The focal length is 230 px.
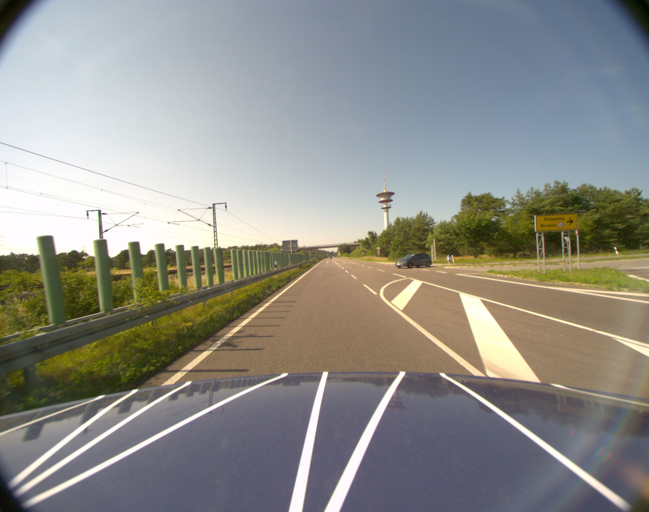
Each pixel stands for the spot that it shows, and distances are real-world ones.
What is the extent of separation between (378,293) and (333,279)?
6.51 meters

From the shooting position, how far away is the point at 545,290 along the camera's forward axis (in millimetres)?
9040

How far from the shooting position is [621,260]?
2063 centimetres

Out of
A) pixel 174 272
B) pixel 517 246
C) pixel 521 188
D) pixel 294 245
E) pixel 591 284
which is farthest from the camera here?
pixel 521 188

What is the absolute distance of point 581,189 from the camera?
39803mm

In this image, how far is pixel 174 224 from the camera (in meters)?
26.3

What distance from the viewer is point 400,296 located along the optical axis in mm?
8802

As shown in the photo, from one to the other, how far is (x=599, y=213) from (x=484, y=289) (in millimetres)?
43859

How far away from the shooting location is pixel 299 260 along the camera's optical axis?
29.4 meters

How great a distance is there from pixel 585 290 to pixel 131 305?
1443 centimetres

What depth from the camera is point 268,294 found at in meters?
9.76

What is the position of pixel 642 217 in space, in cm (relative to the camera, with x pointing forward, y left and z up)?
(4170, -5787, 748)

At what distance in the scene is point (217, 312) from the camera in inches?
267

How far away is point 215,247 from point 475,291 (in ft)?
84.2

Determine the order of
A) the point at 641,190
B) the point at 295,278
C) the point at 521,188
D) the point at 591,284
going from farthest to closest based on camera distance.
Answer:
1. the point at 641,190
2. the point at 521,188
3. the point at 295,278
4. the point at 591,284

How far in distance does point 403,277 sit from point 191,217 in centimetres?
2417

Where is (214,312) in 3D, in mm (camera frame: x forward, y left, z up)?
(6784, 3313, -1606)

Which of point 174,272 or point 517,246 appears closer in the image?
point 174,272

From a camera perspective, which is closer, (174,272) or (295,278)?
(174,272)

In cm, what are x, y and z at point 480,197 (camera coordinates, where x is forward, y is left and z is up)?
(6450, -4376, 1739)

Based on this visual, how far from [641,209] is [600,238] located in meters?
18.1

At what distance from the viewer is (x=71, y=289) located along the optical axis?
237 inches
